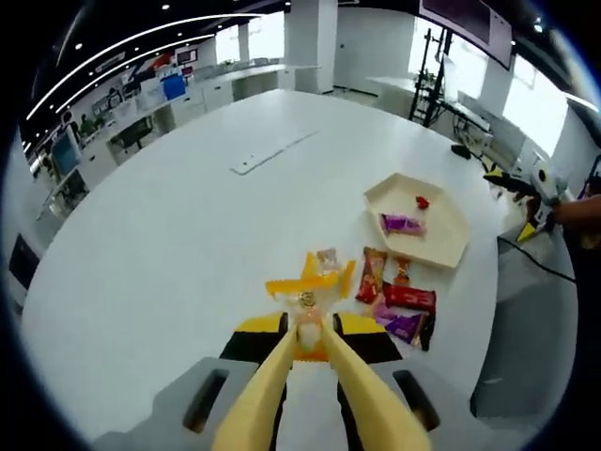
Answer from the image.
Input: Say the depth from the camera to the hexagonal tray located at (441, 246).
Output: Approximately 29.0 centimetres.
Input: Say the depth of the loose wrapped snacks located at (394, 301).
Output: Approximately 22.5 centimetres.
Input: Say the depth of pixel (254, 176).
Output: Approximately 40.7 centimetres.
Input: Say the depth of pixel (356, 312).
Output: Approximately 23.0 centimetres.
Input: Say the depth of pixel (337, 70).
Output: Approximately 370.9 centimetres.
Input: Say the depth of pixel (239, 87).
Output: Approximately 249.0 centimetres.
